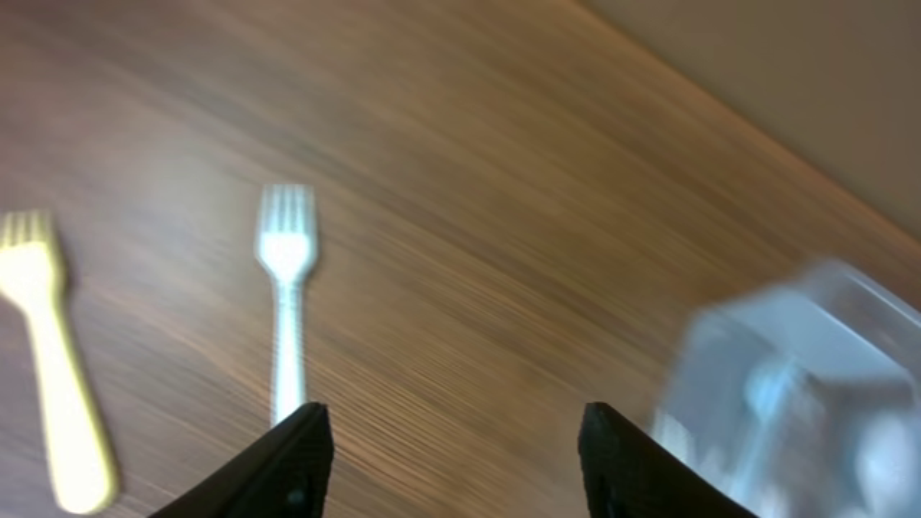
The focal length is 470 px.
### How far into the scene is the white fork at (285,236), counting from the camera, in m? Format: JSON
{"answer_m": 0.268}

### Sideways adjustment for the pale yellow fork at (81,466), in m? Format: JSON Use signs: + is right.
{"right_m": -0.179}

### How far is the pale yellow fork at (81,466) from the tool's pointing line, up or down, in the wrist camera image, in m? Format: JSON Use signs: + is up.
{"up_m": -0.112}

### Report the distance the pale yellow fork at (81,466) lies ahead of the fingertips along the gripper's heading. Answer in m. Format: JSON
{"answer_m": 0.082}

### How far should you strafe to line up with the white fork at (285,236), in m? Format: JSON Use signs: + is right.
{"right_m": -0.100}

